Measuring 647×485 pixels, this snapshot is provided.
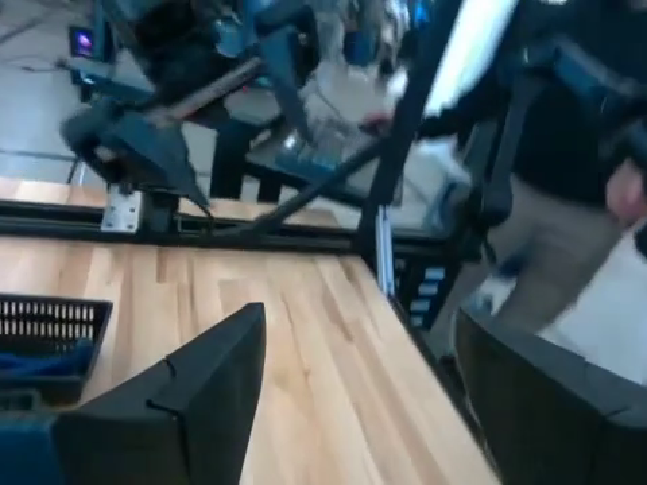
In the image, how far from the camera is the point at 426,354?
2.069ft

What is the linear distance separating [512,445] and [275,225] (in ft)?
2.27

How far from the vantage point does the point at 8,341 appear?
1.508ft

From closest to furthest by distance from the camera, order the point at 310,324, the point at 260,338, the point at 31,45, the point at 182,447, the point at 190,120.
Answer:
the point at 182,447
the point at 260,338
the point at 190,120
the point at 310,324
the point at 31,45

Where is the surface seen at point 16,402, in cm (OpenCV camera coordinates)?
(-25.9, 13.5, 36.3)

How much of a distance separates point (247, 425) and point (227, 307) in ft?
1.75

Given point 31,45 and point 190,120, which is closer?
point 190,120

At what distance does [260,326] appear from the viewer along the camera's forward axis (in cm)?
9.6

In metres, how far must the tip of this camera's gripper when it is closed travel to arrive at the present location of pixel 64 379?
0.40

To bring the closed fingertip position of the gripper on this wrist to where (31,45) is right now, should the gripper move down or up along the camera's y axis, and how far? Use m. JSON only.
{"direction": "up", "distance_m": 1.742}

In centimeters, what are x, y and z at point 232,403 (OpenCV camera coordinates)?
(-1.7, 2.9, 7.9)

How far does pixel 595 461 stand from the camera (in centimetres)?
6.0

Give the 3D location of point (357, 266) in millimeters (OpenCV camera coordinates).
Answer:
(63, 43, 798)

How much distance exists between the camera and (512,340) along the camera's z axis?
8.4cm

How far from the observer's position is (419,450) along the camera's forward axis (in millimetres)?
486

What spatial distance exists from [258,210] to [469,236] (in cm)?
43.4

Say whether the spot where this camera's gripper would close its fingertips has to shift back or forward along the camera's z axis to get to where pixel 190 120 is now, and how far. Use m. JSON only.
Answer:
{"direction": "forward", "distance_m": 0.234}

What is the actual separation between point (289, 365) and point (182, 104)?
0.35 m

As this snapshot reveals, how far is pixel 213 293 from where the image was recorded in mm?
627

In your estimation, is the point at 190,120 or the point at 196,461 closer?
the point at 196,461

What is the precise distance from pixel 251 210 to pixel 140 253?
0.26m

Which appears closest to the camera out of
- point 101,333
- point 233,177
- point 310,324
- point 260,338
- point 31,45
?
point 260,338

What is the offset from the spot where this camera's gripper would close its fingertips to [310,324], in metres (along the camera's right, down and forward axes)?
(-0.028, 0.097, 0.515)

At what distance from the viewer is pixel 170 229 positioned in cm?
69.7

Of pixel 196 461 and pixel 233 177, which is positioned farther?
pixel 233 177

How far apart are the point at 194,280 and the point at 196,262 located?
0.05 m

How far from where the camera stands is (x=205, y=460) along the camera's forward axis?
0.07 meters
